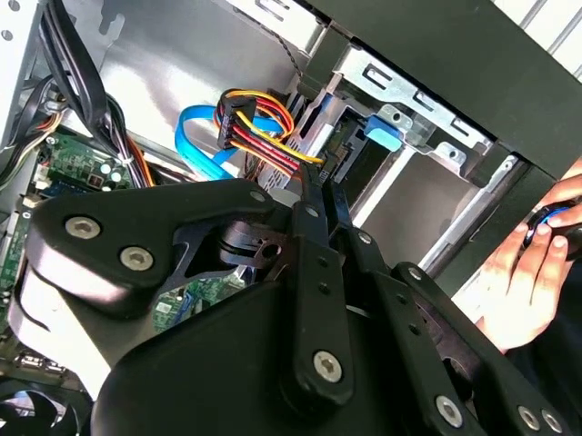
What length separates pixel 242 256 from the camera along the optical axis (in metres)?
0.117

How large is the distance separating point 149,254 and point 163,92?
249mm

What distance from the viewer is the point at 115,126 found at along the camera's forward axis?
0.729 feet

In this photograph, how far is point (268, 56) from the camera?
0.932 ft

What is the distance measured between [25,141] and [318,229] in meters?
0.263

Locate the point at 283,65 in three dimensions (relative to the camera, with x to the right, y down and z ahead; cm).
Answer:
(-0.5, -12.0, 28.8)

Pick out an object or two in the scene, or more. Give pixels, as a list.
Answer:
- coloured cables [259, 127]

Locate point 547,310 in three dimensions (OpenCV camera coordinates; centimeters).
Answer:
(27.1, 10.0, 37.4)

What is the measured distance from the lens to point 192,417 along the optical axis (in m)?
0.055

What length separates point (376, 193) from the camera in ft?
0.589

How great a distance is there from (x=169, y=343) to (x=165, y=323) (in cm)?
34.2

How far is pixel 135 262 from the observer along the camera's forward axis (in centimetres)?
7.1

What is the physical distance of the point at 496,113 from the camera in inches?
5.81

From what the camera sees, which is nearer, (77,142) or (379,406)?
(379,406)

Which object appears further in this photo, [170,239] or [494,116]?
[494,116]

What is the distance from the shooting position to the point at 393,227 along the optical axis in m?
0.259

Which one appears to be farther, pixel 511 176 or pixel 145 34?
pixel 145 34

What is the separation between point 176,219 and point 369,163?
0.365ft
